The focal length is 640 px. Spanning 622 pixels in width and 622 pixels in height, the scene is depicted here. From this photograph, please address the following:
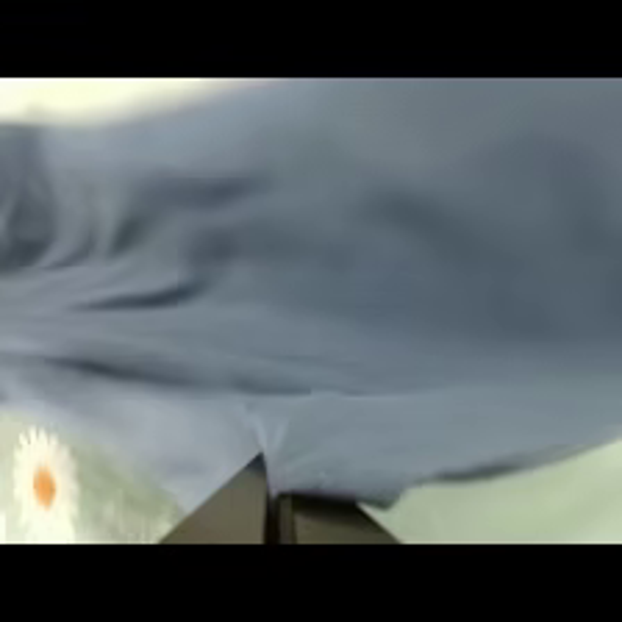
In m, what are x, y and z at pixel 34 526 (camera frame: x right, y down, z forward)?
(-0.242, 0.186, 0.655)

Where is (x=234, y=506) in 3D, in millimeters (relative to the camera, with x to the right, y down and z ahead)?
(-8, 38, 149)

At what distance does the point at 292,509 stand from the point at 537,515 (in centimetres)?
24.7

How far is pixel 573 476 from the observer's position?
34.2 centimetres

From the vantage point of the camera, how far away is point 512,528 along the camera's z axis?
1.187ft

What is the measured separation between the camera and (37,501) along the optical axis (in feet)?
2.140

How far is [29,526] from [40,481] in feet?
0.171

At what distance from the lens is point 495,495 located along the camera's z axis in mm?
367

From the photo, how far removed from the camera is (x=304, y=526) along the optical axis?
0.146 metres

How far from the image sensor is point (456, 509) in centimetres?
38.1

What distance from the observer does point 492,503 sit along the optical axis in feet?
1.207

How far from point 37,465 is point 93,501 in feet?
0.313

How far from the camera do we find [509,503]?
36.2 cm

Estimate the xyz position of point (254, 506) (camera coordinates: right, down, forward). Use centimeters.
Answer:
(-0.4, 3.8, 15.0)

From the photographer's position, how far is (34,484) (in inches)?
25.77
